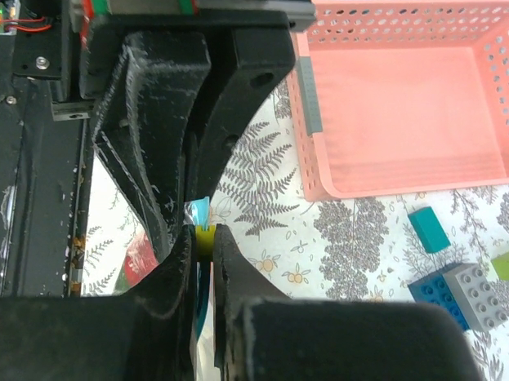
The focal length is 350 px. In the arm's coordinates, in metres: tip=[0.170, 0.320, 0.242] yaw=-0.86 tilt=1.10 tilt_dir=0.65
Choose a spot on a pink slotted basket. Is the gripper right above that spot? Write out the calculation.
Pink slotted basket: pixel (425, 127)
Going straight down, the gripper lands at: (185, 253)
Gap right in the image ≈ 0.300 m
Gap up in the image ≈ 0.154 m
Image right, in the arm's axes = (cos(yaw), sin(yaw)) = (cos(-0.86), sin(-0.86)) = (0.652, -0.758)
Image up, in the arm's axes = (-sin(yaw), cos(yaw)) = (0.758, 0.652)
Move = gap right · image right + gap up · image up = 0.300 · (0.652, -0.758) + 0.154 · (0.758, 0.652) = (0.312, -0.127) m
Goal = tip + move = (0.170, 0.320) + (0.312, -0.127) = (0.482, 0.193) m
Distance to move = √(0.312² + (-0.127)²) = 0.337 m
Lined up (within 0.02 m)? 0.337 ≥ 0.02, so no
